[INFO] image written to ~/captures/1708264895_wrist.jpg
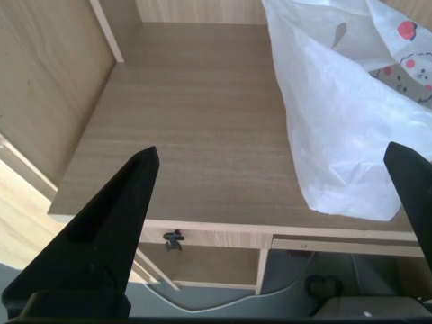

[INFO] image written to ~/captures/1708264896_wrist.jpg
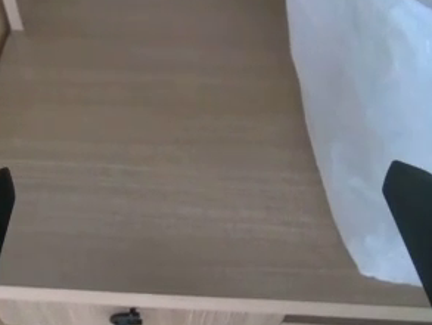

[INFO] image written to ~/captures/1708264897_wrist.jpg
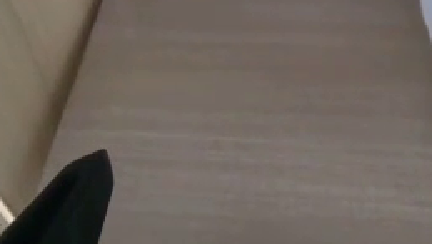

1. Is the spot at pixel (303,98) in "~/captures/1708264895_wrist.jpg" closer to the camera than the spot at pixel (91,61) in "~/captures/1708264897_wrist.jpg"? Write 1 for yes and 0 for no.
1
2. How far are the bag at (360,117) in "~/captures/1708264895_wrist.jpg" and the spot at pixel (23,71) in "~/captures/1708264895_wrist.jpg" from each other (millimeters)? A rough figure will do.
~415 millimeters
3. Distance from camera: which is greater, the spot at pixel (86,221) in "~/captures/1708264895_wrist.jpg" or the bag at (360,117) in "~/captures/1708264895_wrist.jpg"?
the bag at (360,117) in "~/captures/1708264895_wrist.jpg"
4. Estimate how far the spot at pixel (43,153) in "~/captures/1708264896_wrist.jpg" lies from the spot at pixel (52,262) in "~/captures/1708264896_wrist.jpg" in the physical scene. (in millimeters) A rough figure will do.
~120 millimeters
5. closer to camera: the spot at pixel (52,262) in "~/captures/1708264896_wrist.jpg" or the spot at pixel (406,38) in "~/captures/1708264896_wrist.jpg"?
the spot at pixel (406,38) in "~/captures/1708264896_wrist.jpg"
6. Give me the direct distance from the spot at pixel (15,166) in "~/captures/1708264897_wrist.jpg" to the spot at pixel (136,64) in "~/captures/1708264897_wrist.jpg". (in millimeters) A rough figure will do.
~144 millimeters
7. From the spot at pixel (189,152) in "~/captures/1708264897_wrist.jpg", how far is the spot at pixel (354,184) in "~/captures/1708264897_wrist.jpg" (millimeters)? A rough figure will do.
~139 millimeters
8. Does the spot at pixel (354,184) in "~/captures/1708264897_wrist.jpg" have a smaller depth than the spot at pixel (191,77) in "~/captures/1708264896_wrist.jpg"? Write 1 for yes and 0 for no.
1
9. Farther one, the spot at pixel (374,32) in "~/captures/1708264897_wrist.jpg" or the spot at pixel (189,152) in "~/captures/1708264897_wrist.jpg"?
the spot at pixel (374,32) in "~/captures/1708264897_wrist.jpg"
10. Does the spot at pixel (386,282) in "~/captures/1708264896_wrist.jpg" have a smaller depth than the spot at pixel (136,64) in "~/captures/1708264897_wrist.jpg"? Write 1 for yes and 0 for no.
1
